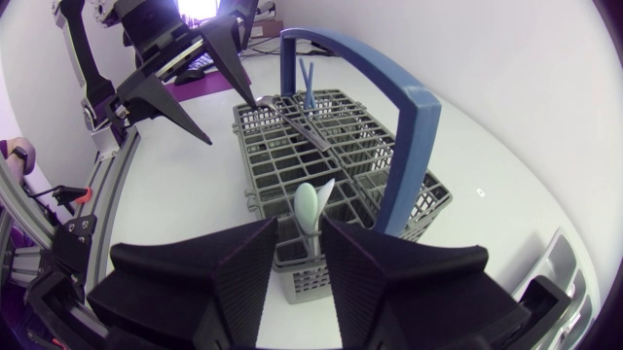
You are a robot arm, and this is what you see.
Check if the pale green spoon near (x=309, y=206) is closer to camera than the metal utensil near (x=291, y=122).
Yes.

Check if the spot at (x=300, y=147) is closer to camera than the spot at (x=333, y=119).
Yes.

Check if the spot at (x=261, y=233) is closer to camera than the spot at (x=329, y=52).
Yes.

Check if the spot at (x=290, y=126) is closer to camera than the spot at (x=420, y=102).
No.

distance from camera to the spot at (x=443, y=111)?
20.6 in.

